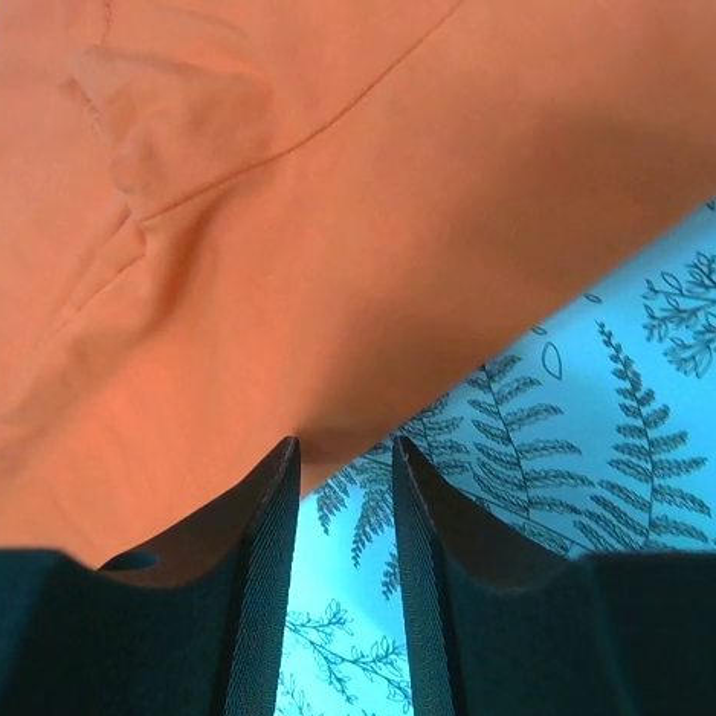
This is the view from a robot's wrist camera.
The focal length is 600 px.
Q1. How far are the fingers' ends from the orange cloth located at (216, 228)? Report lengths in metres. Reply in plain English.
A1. About 0.073 m straight-line.

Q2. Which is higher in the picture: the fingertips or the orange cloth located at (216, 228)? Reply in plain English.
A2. The orange cloth located at (216, 228) is higher in the picture.

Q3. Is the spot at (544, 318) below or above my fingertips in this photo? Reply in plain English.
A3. The spot at (544, 318) appears above the fingertips in the photo.

